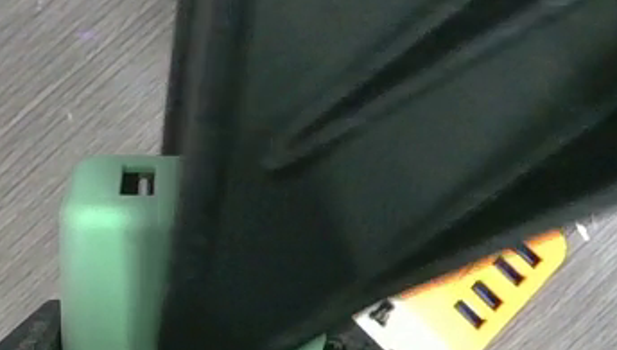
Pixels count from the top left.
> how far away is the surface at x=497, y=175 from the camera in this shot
96 millimeters
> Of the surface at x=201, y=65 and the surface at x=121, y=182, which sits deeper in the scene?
The surface at x=121, y=182
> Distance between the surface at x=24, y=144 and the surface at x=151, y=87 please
57 millimeters
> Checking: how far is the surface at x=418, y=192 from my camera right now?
95 millimeters
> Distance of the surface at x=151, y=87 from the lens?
314 millimeters
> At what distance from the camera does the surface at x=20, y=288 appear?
294 millimeters
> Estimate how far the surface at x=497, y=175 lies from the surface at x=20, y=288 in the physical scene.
245 millimeters
